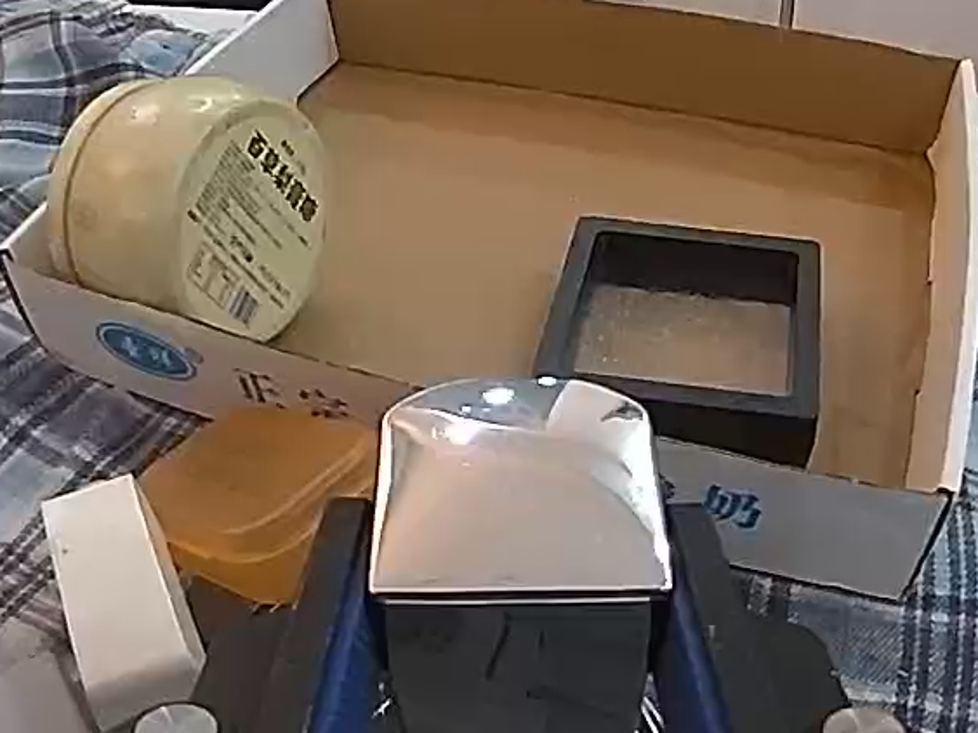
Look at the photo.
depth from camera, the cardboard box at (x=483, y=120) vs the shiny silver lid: farther
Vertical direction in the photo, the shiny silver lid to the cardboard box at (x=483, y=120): up.
